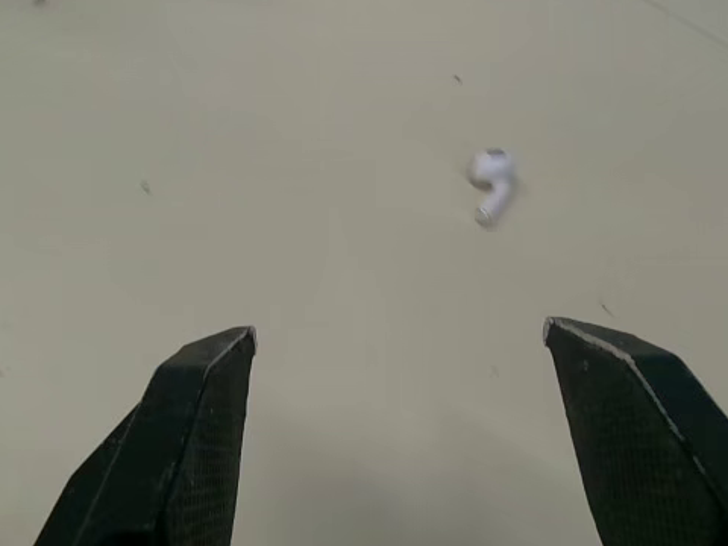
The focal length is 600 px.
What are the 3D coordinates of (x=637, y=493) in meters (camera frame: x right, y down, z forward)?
(0.034, 0.027, 0.072)

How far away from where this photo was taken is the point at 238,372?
0.09m

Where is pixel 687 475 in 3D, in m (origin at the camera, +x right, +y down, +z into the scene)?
(0.035, 0.022, 0.063)

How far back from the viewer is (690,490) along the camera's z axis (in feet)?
0.20

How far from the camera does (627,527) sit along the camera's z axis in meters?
0.07

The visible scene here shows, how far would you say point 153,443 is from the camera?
65 millimetres

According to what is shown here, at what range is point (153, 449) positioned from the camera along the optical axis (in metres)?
0.06

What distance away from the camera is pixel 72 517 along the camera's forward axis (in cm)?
6.0

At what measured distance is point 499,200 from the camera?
0.24 meters

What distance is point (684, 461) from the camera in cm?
6.3

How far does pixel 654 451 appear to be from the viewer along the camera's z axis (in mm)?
68

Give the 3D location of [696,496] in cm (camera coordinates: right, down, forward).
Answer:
(3.5, 2.3, 6.1)
